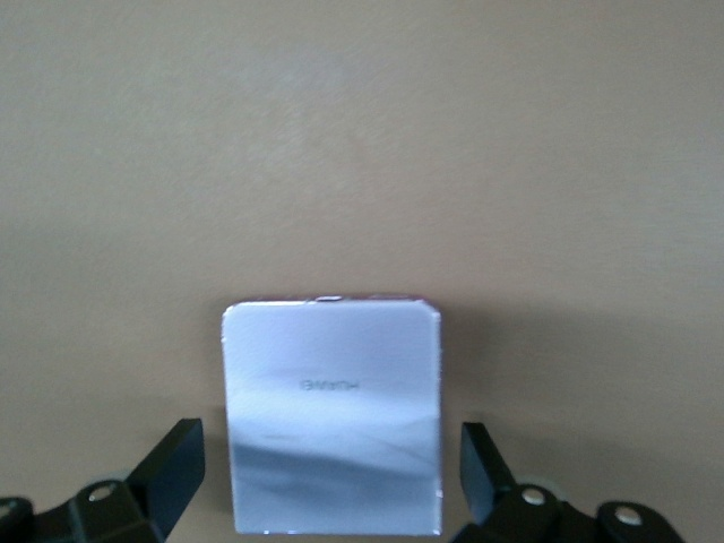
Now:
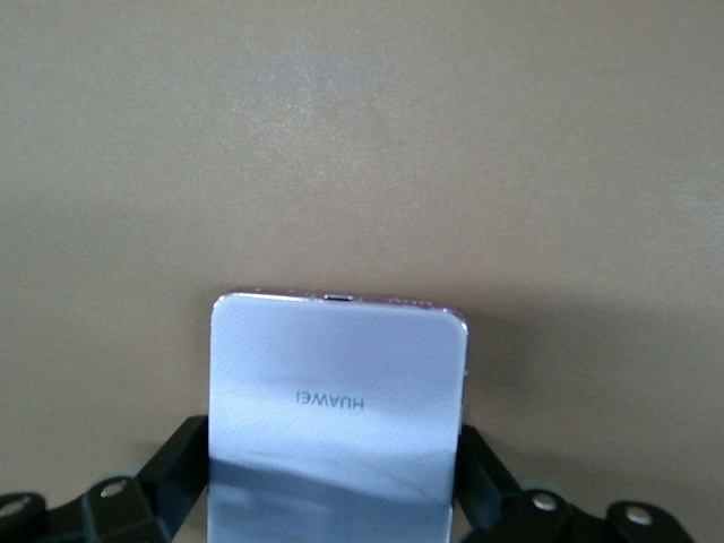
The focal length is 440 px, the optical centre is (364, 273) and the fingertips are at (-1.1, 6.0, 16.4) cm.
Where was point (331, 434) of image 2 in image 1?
[333, 414]
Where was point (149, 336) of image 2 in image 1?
[164, 340]
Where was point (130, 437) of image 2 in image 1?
[147, 428]
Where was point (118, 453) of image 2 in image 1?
[135, 442]
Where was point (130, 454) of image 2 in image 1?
[147, 443]
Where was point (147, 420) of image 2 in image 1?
[163, 413]
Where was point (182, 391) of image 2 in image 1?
[197, 389]
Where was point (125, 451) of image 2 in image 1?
[142, 441]
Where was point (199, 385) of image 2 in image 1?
[213, 382]
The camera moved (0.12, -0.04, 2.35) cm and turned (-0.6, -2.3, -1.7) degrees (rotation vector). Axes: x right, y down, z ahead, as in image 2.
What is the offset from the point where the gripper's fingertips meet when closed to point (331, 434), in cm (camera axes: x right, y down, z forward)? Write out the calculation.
Match in image 1: (333, 414)
Lens distortion: small
Corrected for the turn = (333, 414) rotated by (0.6, 2.3, 1.7) degrees = (347, 408)
Parallax in y = 408 - 434 = -26 px
Pixels from centre = 408 - 273 = 135 px
Depth = (focal length * move down - pixels from centre * move ahead) / parallax = (440 * (-0.04) - 135 * 2.35) / (-26) = (-17.6 - 317.25) / (-26) = -334.85 / (-26) = 12.9 cm
Right of the camera = (x - centre x) * depth / focal length = (331 - 364) * 12.9 / 440 = -1.0 cm
Down from the camera = (y - centre y) * depth / focal length = (434 - 273) * 12.9 / 440 = 4.7 cm
From the fingertips = (right, down, depth) - fingertips = (-1.0, 4.7, 12.9) - (-1.1, 6.0, 16.4) = (0.1, -1.3, -3.5) cm
Between the fingers? maybe
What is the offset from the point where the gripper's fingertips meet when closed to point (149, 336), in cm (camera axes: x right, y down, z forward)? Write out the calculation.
Match in image 1: (164, 340)
Lens distortion: small
Corrected for the turn = (164, 340) rotated by (0.6, 2.3, 1.7) degrees = (183, 329)
Parallax in x = 183 - 149 = 34 px
Pixels from centre = 183 - 364 = -181 px
Depth = (focal length * move right - pixels from centre * move ahead) / parallax = (440 * 0.12 - (-181) * 2.35) / 34 = (52.8 - (-425.35)) / 34 = 478.15 / 34 = 14.1 cm
Right of the camera = (x - centre x) * depth / focal length = (149 - 364) * 14.1 / 440 = -6.9 cm
Down from the camera = (y - centre y) * depth / focal length = (336 - 273) * 14.1 / 440 = 2.0 cm
From the fingertips = (right, down, depth) - fingertips = (-6.9, 2.0, 14.1) - (-1.1, 6.0, 16.4) = (-5.8, -4.0, -2.3) cm
Between the fingers? no
